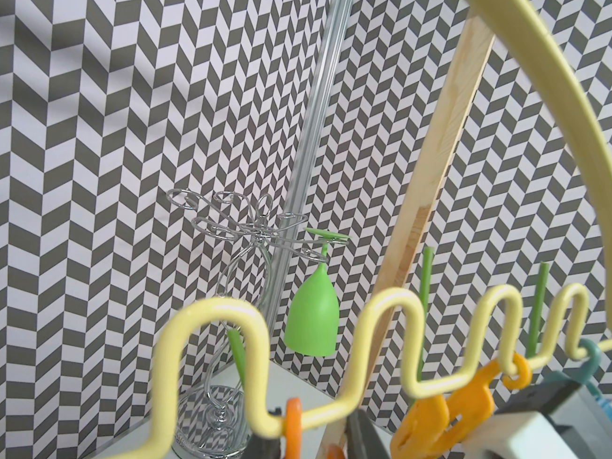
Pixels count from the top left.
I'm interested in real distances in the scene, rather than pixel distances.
[INFO] Euclidean distance pixel (253, 357) to pixel (450, 144): 8.2in
[INFO] real distance pixel (516, 247) to pixel (532, 243): 0.9in
[INFO] estimated 3D distance, pixel (554, 445) to pixel (153, 424): 5.2in
[INFO] pixel (516, 247) observed depth: 21.1in
[INFO] distance from camera to pixel (429, 99): 21.9in
[INFO] farther object (pixel (253, 357) | pixel (532, 243)): pixel (532, 243)
[INFO] pixel (554, 445) range from camera: 4.3in
